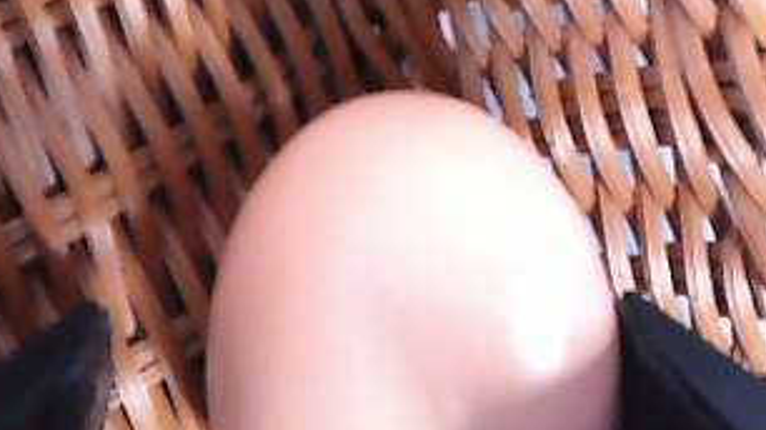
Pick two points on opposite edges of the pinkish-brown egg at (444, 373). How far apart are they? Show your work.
True size ≈ 3.9 cm
Edges: (209, 373), (614, 373)
Apparent size = 614 − 209 = 405 px
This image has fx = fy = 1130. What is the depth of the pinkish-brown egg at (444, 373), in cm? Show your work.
Distance from the camera = focal length × true size ÷ apparent size = 1130 × 3.9 ÷ 405 = 10.9 cm
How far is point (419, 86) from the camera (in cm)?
14.4
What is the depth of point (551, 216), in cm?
11.0
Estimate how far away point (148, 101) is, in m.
0.13
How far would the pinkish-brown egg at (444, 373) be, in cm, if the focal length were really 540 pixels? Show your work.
Distance from the camera = focal length × true size ÷ apparent size = 540 × 3.9 ÷ 405 = 5.2 cm
